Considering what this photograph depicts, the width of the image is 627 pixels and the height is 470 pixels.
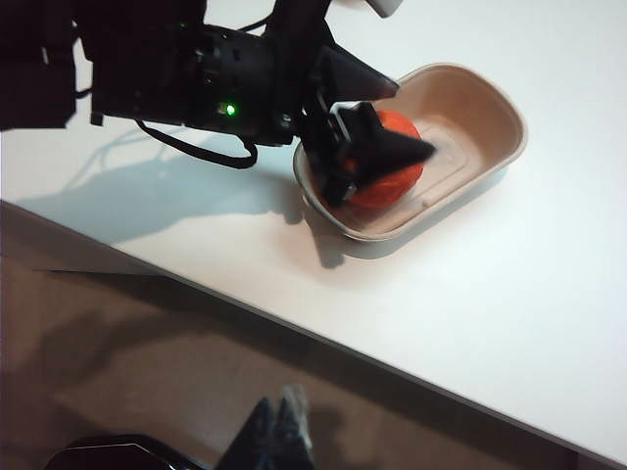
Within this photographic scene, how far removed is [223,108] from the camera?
241mm

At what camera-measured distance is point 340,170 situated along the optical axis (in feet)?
0.835

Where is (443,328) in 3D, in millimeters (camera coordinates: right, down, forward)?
(95, 72, 341)

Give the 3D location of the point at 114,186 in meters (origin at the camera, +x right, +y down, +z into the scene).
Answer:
(-0.178, -0.041, 0.389)

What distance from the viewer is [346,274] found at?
1.172 feet

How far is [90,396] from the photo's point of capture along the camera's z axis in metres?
1.054

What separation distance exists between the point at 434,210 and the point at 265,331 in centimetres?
84.9

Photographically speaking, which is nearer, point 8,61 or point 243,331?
point 8,61

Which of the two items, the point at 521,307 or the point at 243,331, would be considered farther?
the point at 243,331

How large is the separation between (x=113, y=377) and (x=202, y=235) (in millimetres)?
871

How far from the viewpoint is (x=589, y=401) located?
1.049ft

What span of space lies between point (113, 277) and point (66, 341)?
0.184m

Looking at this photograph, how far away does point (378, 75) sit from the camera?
31.0cm

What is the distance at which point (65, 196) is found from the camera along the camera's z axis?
0.385m

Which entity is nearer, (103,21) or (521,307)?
(103,21)

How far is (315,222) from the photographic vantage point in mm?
376

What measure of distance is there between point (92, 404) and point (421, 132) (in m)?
1.018
